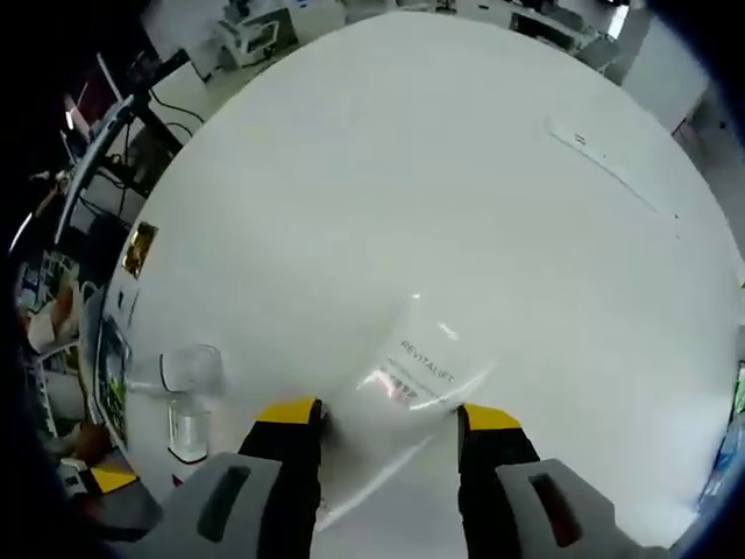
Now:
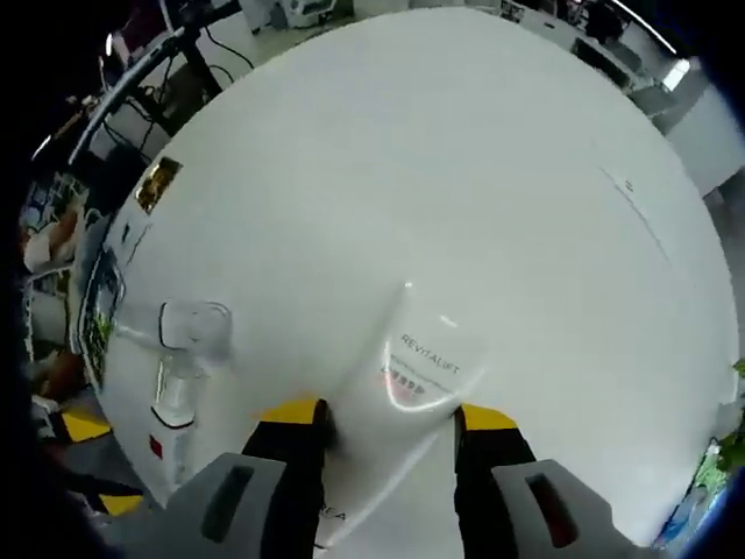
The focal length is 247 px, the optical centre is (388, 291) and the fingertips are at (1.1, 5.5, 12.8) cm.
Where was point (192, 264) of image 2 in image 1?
[183, 316]
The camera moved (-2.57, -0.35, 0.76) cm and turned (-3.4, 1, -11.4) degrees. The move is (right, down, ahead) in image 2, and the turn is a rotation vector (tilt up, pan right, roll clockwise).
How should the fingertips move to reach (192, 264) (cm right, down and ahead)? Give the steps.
Match in image 1: (183, 316)
Lens distortion: too large to triangulate
Estimated depth ≈ 13.8 cm
Right of the camera ≈ -14.4 cm
Down from the camera ≈ -1.9 cm
Offset = (right, down, depth) − fingertips = (-14.4, -1.9, 13.8) − (1.1, 5.5, 12.8) = (-15.5, -7.4, 1.0) cm
Is that point where the fingertips would close? no
